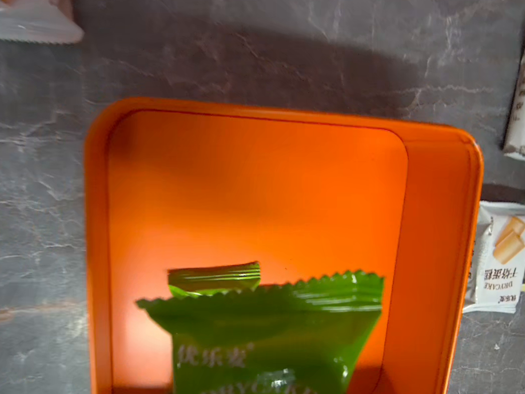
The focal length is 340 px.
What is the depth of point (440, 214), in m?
0.199
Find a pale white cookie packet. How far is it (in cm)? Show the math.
Position in the image: (504, 221)
Opposite edges: (491, 311), (508, 202)
Size in the image = √((508 - 491)² + (311 - 202)²) = 110 px
Real size ≈ 7.8 cm
Depth = focal length · real size / size in the image = 340 · 7.8 / 110 = 24.1 cm
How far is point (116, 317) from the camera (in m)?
0.195
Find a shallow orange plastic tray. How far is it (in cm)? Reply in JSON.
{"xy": [318, 194], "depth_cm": 21.1}
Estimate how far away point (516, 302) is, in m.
0.258
